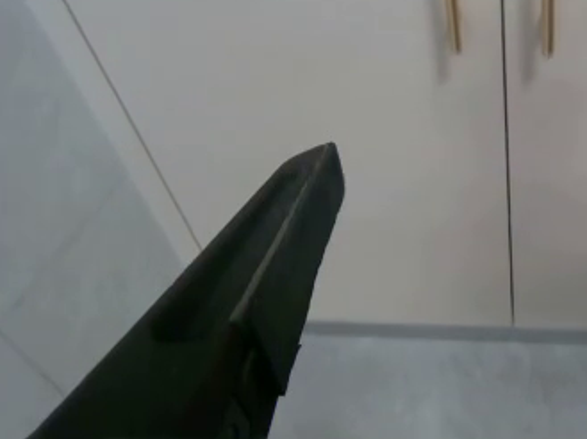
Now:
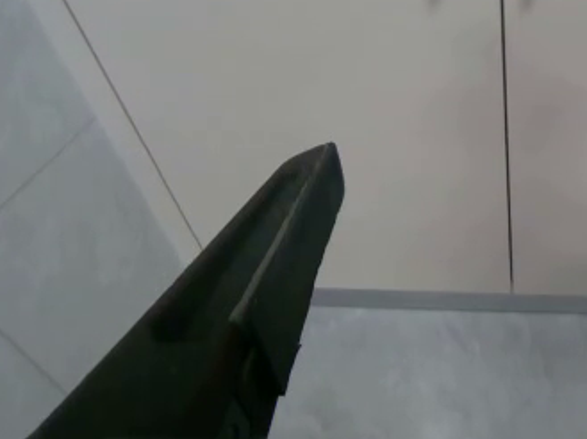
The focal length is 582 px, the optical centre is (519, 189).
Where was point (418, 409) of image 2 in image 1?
[424, 436]
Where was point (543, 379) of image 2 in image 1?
[542, 407]
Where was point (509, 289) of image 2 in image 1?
[510, 323]
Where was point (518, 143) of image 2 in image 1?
[518, 197]
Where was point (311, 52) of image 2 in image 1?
[327, 119]
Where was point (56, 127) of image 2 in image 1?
[91, 187]
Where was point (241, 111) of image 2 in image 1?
[262, 169]
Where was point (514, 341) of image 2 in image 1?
[515, 370]
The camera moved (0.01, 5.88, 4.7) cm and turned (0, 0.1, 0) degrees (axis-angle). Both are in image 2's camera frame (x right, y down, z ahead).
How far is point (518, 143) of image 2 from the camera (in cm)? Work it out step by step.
In image 1: (518, 197)
Lens distortion: small
With the camera's turn undone = (518, 197) rotated by (0, -0.1, 0) degrees = (517, 197)
Shift in y = 197 - 143 = 54 px
Pixels from centre = 197 - 189 = 8 px
Depth = (focal length · move down - pixels from centre · move ahead) / shift = (582 · 5.88 - 8 · 4.7) / 54 = (3422.16 - 37.6) / 54 = 3384.56 / 54 = 62.7 cm
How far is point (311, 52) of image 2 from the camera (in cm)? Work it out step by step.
In image 1: (327, 119)
Lens distortion: small
With the camera's turn undone = (327, 119) rotated by (0, -0.1, 0) degrees = (326, 119)
Shift in y = 119 - 52 = 67 px
Pixels from centre = 119 - 189 = -70 px
Depth = (focal length · move down - pixels from centre · move ahead) / shift = (582 · 5.88 - (-70) · 4.7) / 67 = (3422.16 - (-329)) / 67 = 3751.16 / 67 = 56.0 cm
